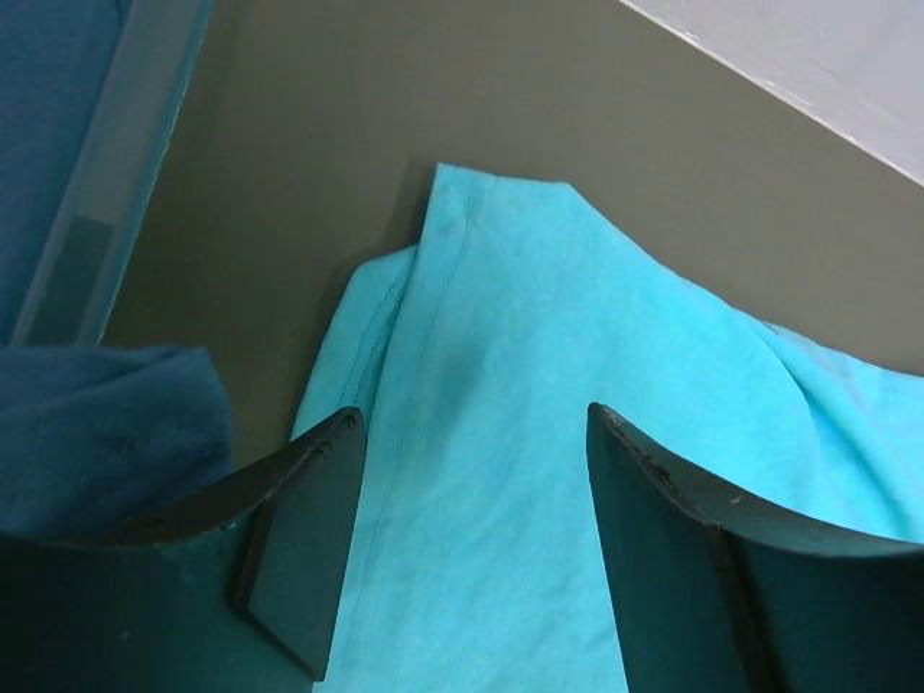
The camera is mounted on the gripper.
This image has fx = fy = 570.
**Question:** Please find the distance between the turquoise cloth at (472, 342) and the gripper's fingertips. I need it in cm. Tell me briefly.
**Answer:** Approximately 4.7 cm.

